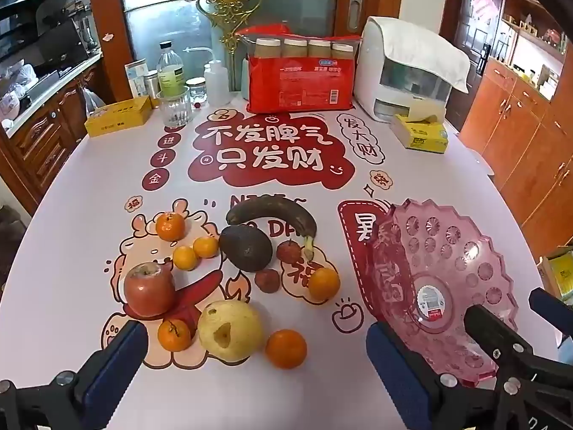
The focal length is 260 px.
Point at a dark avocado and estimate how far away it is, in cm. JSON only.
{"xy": [245, 247], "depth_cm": 31.8}
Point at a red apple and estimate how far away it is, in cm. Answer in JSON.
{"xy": [148, 290], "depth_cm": 28.3}
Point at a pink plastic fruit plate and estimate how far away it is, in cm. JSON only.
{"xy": [446, 258], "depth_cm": 33.3}
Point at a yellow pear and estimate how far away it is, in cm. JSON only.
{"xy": [230, 330], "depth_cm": 25.6}
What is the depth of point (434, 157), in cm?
51.0
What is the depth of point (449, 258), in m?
0.33
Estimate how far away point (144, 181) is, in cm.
45.9
